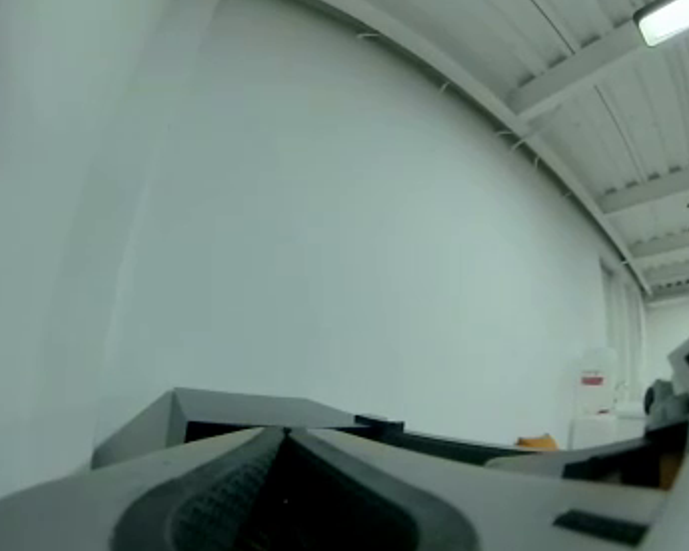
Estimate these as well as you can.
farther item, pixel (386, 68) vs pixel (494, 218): Pixel (494, 218)
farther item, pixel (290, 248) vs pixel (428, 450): Pixel (290, 248)
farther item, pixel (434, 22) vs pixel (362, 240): Pixel (434, 22)
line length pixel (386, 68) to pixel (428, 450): 168 cm
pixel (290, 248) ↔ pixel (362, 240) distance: 30 cm
